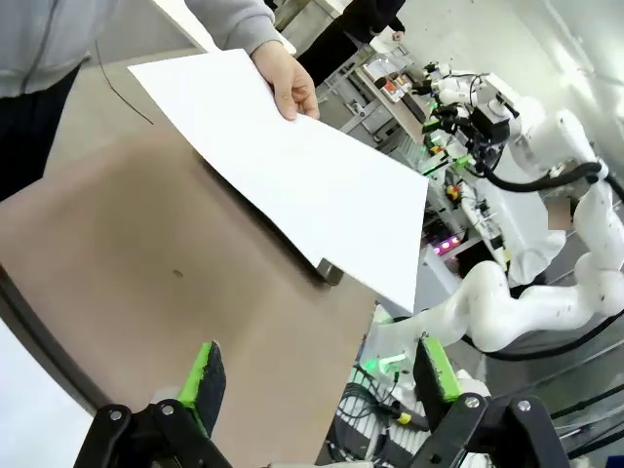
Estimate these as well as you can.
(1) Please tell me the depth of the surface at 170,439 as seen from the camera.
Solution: 78 millimeters
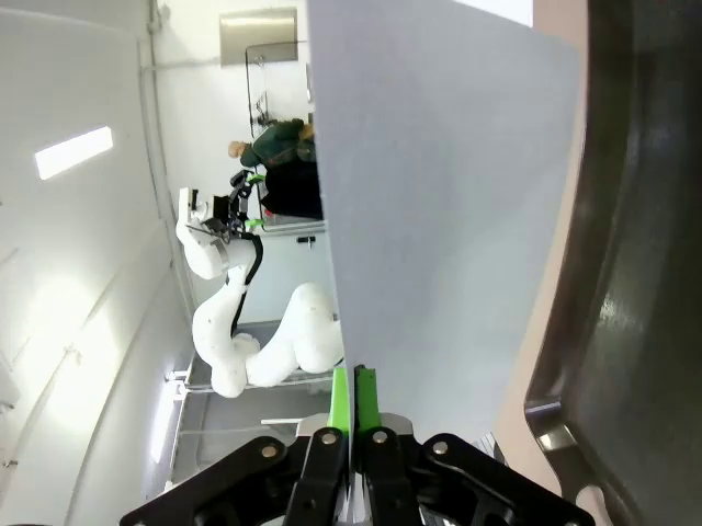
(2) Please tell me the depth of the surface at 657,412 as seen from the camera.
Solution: 186 millimeters
